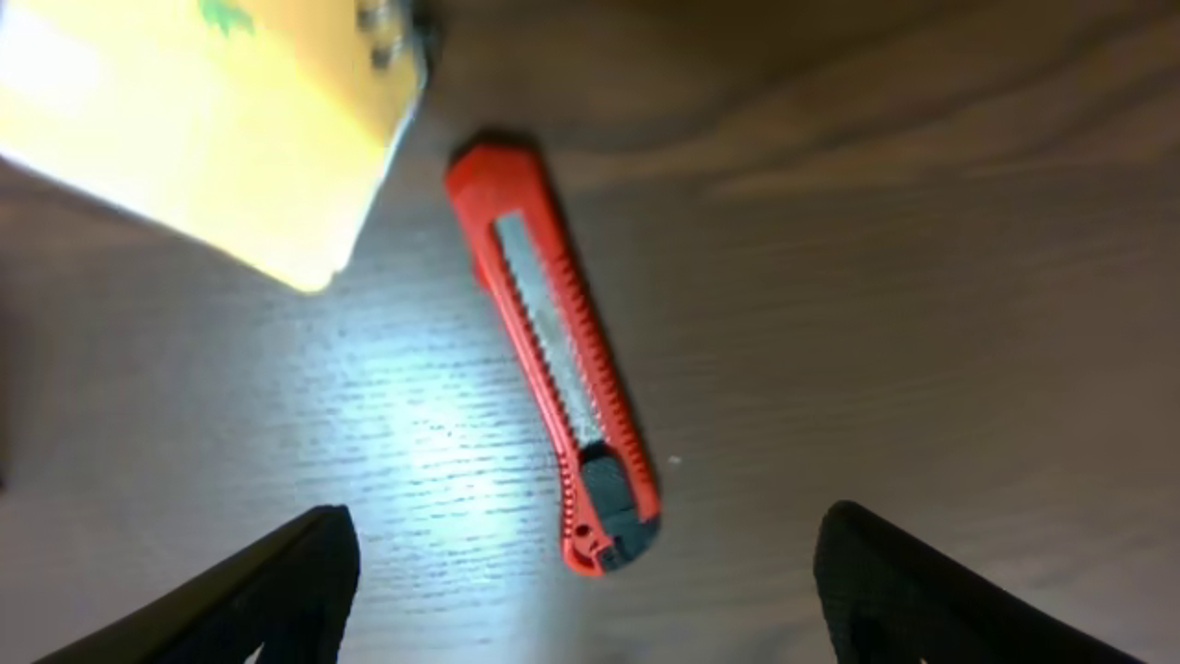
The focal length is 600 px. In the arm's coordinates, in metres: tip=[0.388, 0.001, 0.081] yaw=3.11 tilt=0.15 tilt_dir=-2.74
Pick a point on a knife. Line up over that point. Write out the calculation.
Knife: pixel (554, 425)
Where the gripper would land: (545, 337)
Offset right in the image ≈ 0.002 m
Offset up in the image ≈ -0.031 m
Image right, in the arm's axes = (cos(yaw), sin(yaw)) = (cos(3.11), sin(3.11)) = (-1.000, 0.032)
Image up, in the arm's axes = (-sin(yaw), cos(yaw)) = (-0.032, -1.000)
Move = offset right * image right + offset up * image up = 0.002 * (-1.000, 0.032) + (-0.031) * (-0.032, -1.000) = (-0.001, 0.031) m
New position = tip + move = (0.388, 0.001) + (-0.001, 0.031) = (0.387, 0.032) m
Length of the move = sqrt((-0.001)^2 + 0.031^2) = 0.031 m
Already lined up (within 0.02 m)? 0.031 >= 0.02, so no
